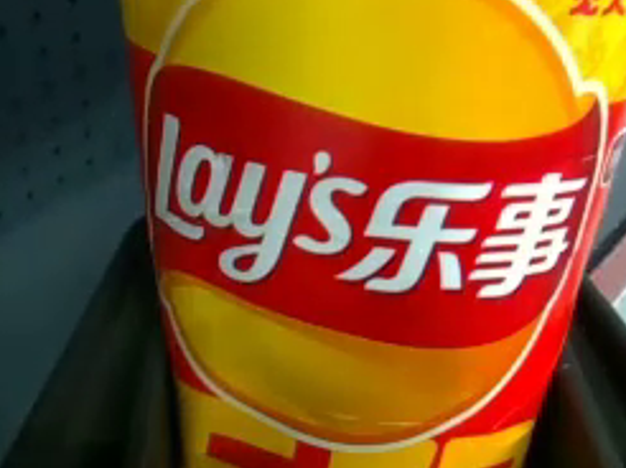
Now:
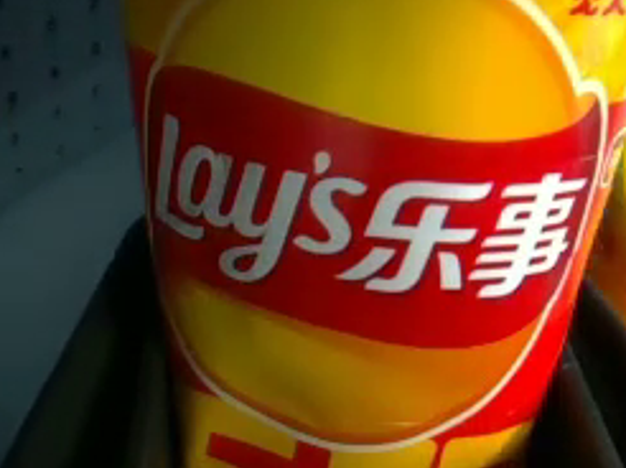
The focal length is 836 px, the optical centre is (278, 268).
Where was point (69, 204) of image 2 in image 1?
[68, 213]
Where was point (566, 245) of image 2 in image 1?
on the gripper
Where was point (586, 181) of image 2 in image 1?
on the gripper
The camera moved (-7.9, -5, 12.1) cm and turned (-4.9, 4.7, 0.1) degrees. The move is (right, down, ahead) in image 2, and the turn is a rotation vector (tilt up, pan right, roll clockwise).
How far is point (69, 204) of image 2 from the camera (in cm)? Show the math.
In image 1: (68, 213)
Lens distortion: small
Corrected for the turn = (68, 213) rotated by (4.9, -4.7, -0.1) degrees = (-9, 139)
Parallax in x = -9 - 69 = -78 px
Pixels from centre = -9 - 278 = -287 px
Depth = (focal length * move right - pixels from centre * move ahead) / parallax = (836 * (-7.9) - (-287) * 12.1) / (-78) = (-6604.4 - (-3472.7)) / (-78) = -3131.7 / (-78) = 40.1 cm
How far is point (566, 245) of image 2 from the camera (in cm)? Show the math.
In image 1: it moves with the camera, so can't triangulate
Estimated depth ≈ 8.4 cm
